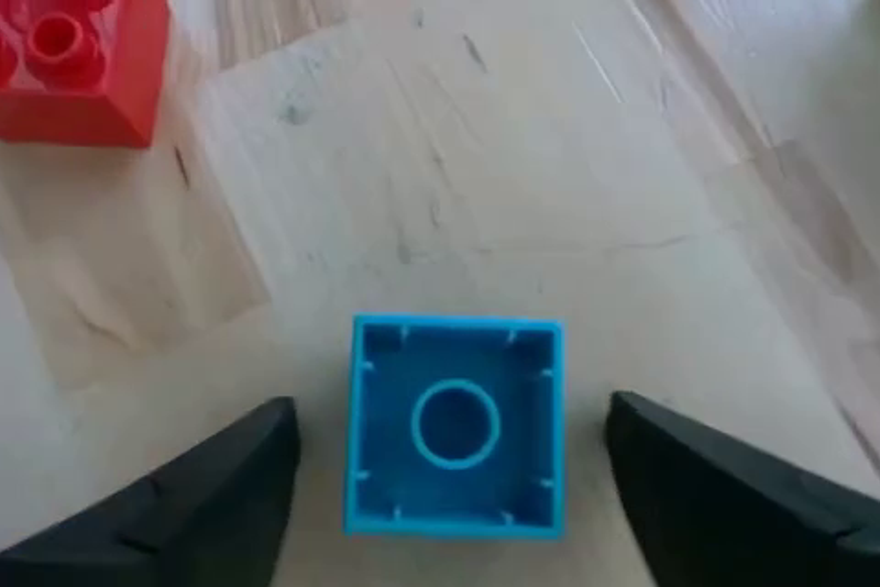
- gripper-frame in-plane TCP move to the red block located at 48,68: Left by 7.1 cm; up by 6.1 cm.
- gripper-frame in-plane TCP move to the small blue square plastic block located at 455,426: Left by 0.3 cm; up by 0.8 cm.
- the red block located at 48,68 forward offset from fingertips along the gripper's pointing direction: 1.2 cm.
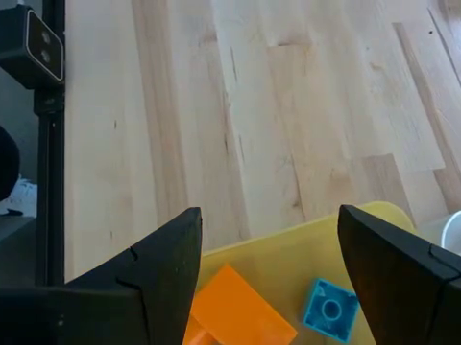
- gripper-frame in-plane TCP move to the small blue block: Right by 4.6 cm; down by 10.4 cm.
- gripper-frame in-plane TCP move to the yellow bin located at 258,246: Left by 0.2 cm; down by 8.4 cm.
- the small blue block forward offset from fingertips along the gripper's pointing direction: 6.8 cm.
